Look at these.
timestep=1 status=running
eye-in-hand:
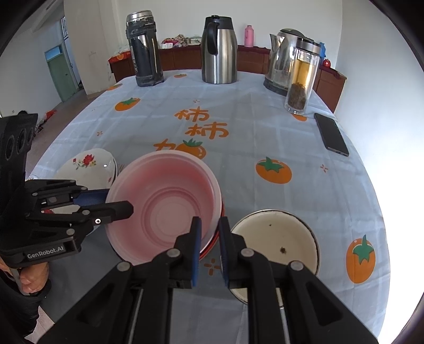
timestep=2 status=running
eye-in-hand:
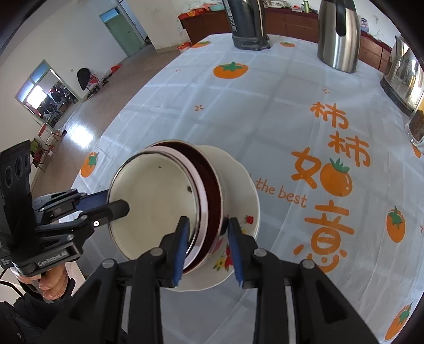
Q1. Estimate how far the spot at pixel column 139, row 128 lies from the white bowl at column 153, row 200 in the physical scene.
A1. about 24.2cm

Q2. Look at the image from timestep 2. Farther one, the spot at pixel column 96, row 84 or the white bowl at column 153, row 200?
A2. the spot at pixel column 96, row 84

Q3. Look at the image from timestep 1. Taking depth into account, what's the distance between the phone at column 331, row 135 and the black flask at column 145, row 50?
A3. about 64.9cm

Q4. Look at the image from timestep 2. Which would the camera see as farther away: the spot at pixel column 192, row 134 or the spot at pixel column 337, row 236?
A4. the spot at pixel column 192, row 134

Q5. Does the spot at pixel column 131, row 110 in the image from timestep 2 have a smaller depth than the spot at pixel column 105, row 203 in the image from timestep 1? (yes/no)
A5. no

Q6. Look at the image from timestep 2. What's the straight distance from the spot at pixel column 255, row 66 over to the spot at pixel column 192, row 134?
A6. about 25.0cm

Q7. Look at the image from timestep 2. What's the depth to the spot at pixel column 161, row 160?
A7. about 14.6cm

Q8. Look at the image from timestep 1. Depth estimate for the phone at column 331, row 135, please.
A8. about 30.7cm

